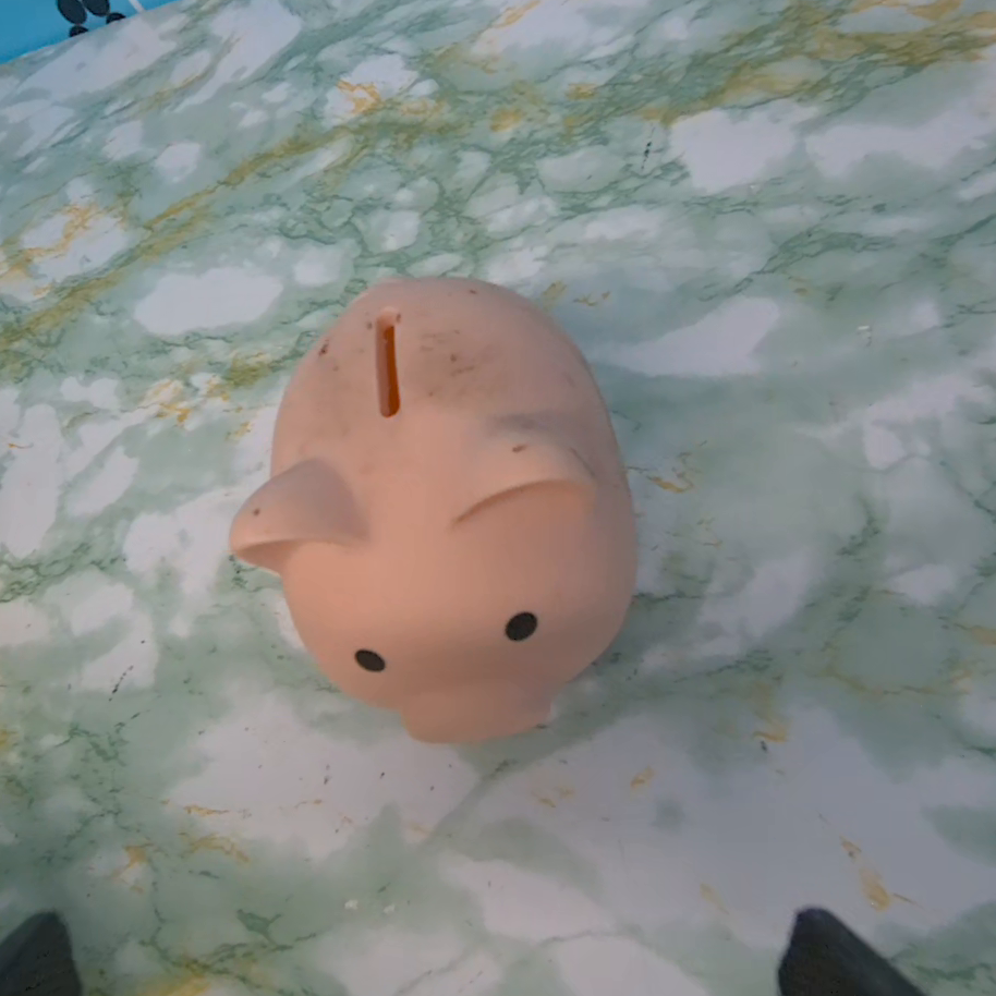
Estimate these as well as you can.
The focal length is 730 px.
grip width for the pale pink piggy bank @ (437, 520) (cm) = 10.1
